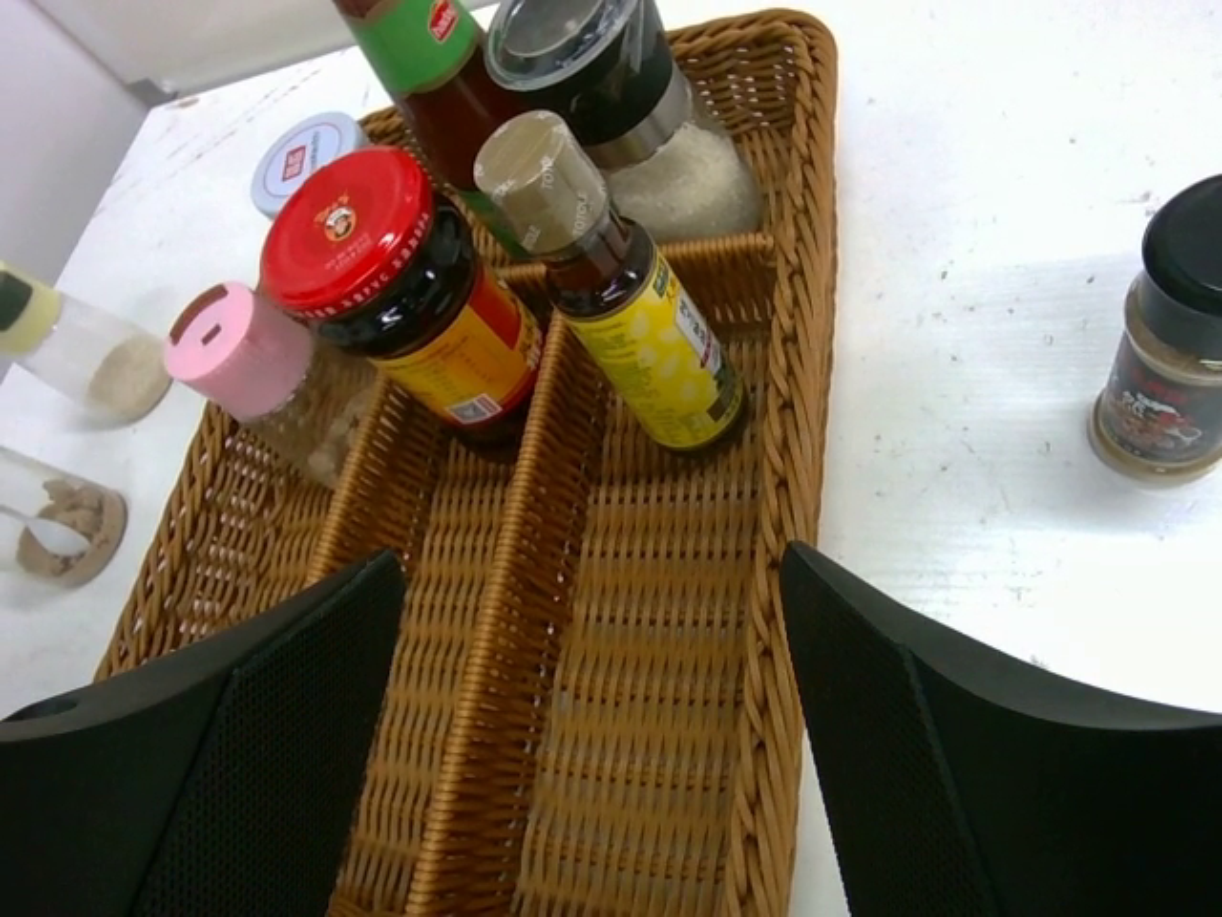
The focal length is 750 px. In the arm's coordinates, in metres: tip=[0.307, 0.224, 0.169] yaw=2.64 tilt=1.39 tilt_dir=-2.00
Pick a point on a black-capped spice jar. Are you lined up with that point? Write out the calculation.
Black-capped spice jar: at (1156, 419)
Going straight down, the gripper lands at: (765, 697)
Gap right in the picture: about 0.133 m
Gap up in the picture: about 0.061 m
Picture right, in the arm's axes = (cos(yaw), sin(yaw)) = (cos(2.64), sin(2.64)) = (-0.877, 0.481)
Picture up, in the arm's axes = (-sin(yaw), cos(yaw)) = (-0.481, -0.877)
Move = gap right * picture right + gap up * picture up = 0.133 * (-0.877, 0.481) + 0.061 * (-0.481, -0.877) = (-0.146, 0.010) m
New position = tip + move = (0.307, 0.224) + (-0.146, 0.010) = (0.161, 0.234) m
Length of the move = sqrt((-0.146)^2 + 0.010^2) = 0.146 m
Lined up (within 0.02 m)? 0.146 >= 0.02, so no
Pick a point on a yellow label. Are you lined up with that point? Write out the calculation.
Yellow label: at (655, 348)
Going straight down, the gripper lands at: (765, 697)
Gap right in the picture: about -0.005 m
Gap up in the picture: about 0.096 m
Picture right, in the arm's axes = (cos(yaw), sin(yaw)) = (cos(2.64), sin(2.64)) = (-0.877, 0.481)
Picture up, in the arm's axes = (-sin(yaw), cos(yaw)) = (-0.481, -0.877)
Move = gap right * picture right + gap up * picture up = -0.005 * (-0.877, 0.481) + 0.096 * (-0.481, -0.877) = (-0.042, -0.087) m
New position = tip + move = (0.307, 0.224) + (-0.042, -0.087) = (0.265, 0.137) m
Length of the move = sqrt((-0.042)^2 + (-0.087)^2) = 0.097 m
Lined up (within 0.02 m)? 0.097 >= 0.02, so no
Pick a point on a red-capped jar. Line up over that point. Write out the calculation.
Red-capped jar: at (371, 258)
Going straight down, the gripper lands at: (765, 697)
Gap right in the picture: about -0.076 m
Gap up in the picture: about 0.113 m
Picture right, in the arm's axes = (cos(yaw), sin(yaw)) = (cos(2.64), sin(2.64)) = (-0.877, 0.481)
Picture up, in the arm's axes = (-sin(yaw), cos(yaw)) = (-0.481, -0.877)
Move = gap right * picture right + gap up * picture up = -0.076 * (-0.877, 0.481) + 0.113 * (-0.481, -0.877) = (0.012, -0.136) m
New position = tip + move = (0.307, 0.224) + (0.012, -0.136) = (0.319, 0.088) m
Length of the move = sqrt(0.012^2 + (-0.136)^2) = 0.137 m
Lined up to begin with (within 0.02 m)? 0.137 >= 0.02, so no
